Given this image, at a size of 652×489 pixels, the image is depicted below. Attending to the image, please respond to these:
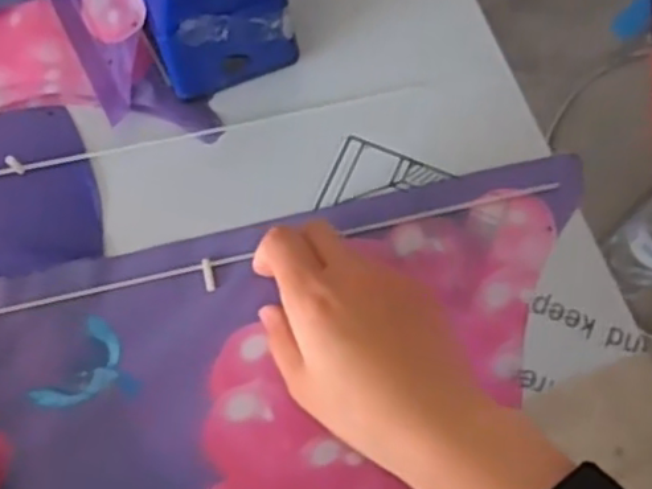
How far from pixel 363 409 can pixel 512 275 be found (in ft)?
0.42

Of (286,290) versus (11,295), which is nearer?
(286,290)

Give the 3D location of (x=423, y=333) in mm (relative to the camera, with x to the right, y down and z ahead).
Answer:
(41, 38, 355)

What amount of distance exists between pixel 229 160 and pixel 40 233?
108mm

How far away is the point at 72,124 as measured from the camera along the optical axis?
1.498 ft

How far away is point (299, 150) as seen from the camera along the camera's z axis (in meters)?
0.45

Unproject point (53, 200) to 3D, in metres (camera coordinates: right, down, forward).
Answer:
(-0.147, -0.024, 0.443)

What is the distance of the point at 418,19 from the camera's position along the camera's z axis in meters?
0.46

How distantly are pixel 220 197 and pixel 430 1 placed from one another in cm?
16.1

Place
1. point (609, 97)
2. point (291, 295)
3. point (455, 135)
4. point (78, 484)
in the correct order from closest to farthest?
point (291, 295) → point (78, 484) → point (455, 135) → point (609, 97)

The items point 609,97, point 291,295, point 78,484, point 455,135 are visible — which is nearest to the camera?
point 291,295

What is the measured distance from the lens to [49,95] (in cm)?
45.9

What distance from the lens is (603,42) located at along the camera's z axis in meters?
1.02

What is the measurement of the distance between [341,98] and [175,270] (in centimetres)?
13.1

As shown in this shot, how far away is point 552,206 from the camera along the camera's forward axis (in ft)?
1.44

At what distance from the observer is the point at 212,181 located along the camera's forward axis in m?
0.45

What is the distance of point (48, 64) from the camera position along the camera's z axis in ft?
1.50

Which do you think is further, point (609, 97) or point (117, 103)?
point (609, 97)

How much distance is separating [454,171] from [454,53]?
67mm

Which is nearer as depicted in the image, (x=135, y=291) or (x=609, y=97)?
(x=135, y=291)

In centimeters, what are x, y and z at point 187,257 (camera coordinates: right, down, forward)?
(-7.3, 0.7, 43.6)

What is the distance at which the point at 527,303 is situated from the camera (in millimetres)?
424

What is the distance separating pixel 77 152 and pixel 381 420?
9.03 inches
